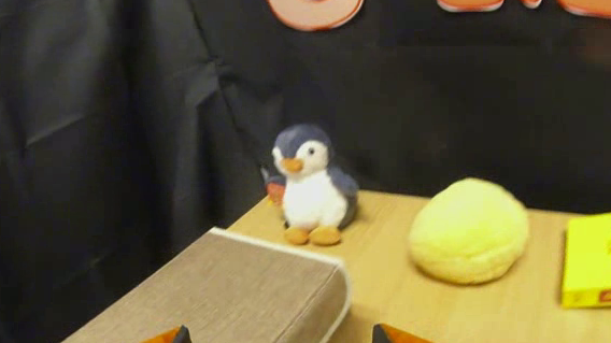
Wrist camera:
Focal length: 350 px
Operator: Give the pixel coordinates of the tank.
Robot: I don't see the tank anywhere in the frame.
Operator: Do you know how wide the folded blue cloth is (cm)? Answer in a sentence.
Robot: I can't find the folded blue cloth in this picture.
